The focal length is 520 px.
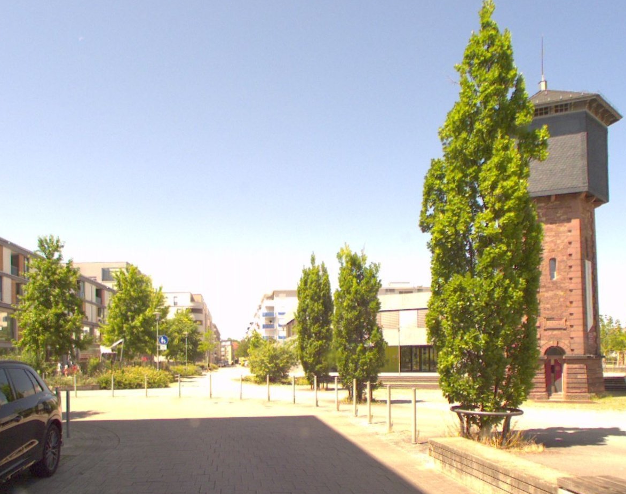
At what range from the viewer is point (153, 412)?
1493cm

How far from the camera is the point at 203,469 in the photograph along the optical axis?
21.5 feet

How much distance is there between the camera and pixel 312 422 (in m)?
12.2

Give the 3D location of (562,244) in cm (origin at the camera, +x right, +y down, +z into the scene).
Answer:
(1467, 12, 3352)

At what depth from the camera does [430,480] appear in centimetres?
638

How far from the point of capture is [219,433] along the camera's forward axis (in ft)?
32.7

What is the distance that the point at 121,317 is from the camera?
123ft

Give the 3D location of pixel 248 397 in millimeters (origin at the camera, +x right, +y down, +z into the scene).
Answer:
(-2634, 5951, 20048)

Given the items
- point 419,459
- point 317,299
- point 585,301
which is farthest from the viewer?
point 585,301

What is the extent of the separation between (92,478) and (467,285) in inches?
253

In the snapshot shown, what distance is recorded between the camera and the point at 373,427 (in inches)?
437

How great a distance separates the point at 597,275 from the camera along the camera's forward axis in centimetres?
3452

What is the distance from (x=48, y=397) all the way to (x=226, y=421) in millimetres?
6591

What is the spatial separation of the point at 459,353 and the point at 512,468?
3.68m

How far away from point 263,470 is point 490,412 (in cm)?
407

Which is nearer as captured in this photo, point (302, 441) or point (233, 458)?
point (233, 458)

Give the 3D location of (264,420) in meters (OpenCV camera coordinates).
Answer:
(-1.24, 4.28, 12.47)

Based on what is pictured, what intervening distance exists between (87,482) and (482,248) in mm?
7048

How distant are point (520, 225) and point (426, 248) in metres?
1.57

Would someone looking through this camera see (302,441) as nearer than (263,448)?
No

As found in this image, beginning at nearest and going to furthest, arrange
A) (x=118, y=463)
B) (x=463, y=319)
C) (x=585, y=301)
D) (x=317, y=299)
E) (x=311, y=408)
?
(x=118, y=463), (x=463, y=319), (x=311, y=408), (x=317, y=299), (x=585, y=301)

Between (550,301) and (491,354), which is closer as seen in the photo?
(491,354)

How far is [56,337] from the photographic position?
2772 cm
